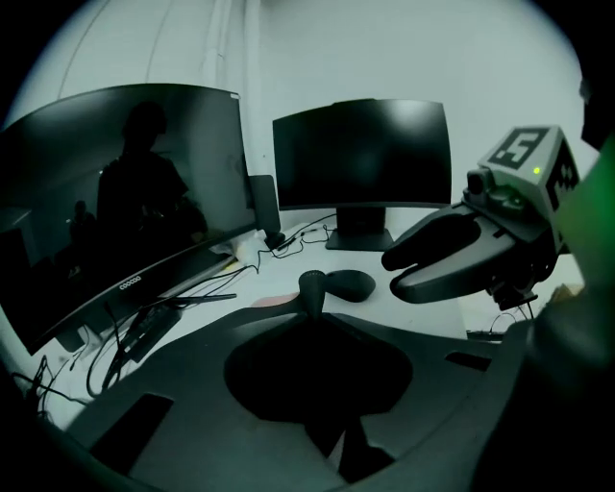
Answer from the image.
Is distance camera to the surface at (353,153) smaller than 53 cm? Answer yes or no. yes
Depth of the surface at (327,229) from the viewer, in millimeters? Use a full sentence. From the lens, the surface at (327,229) is about 605 mm away.
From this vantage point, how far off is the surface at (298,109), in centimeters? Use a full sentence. The camera sees the surface at (298,109) at a depth of 54.5 cm.
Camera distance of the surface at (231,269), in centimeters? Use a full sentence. The surface at (231,269) sits 37.2 cm from the camera.
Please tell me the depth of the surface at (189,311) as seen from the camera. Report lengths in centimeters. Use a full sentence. The surface at (189,311) appears at a camera distance of 23.2 cm.
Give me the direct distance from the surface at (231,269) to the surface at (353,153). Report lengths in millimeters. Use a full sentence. The surface at (353,153) lies at a distance from the surface at (231,269) of about 472 mm.
